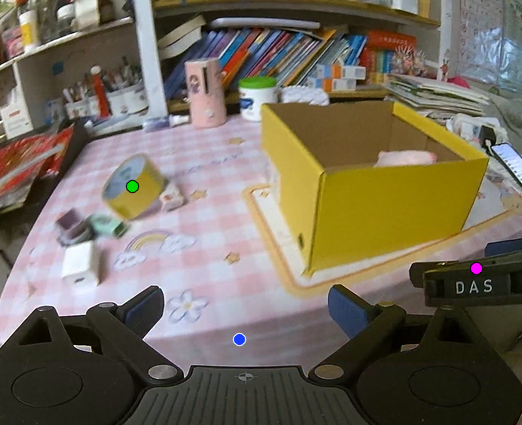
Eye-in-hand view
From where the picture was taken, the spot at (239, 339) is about 24.5 cm away.
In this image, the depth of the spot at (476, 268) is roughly 13.6 cm.
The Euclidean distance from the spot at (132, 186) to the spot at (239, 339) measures 24.0 cm.
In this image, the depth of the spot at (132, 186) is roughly 35.1 cm.
